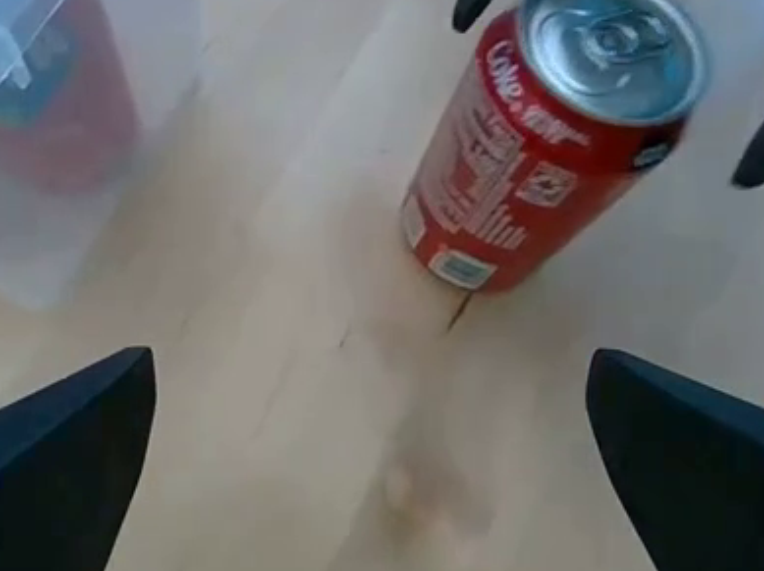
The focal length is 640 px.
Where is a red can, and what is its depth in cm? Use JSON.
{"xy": [582, 87], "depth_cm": 16.6}
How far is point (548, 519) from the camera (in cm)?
24.3
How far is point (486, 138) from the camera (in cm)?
18.7
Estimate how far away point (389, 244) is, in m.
0.281
